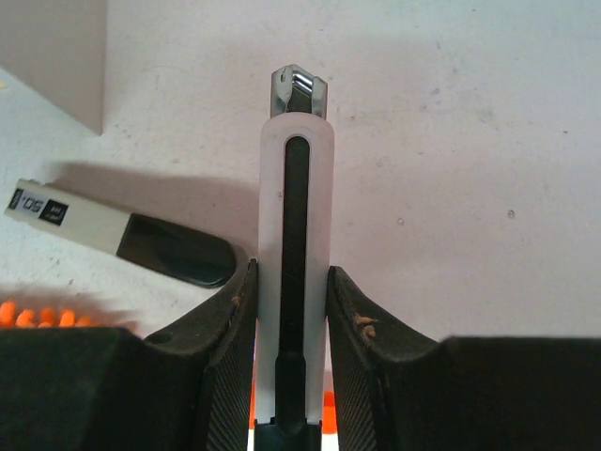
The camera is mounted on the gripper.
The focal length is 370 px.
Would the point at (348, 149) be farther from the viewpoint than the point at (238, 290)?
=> yes
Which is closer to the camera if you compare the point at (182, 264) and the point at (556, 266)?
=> the point at (182, 264)
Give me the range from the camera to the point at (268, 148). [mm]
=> about 125 millimeters
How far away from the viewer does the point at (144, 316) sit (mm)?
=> about 241 millimeters
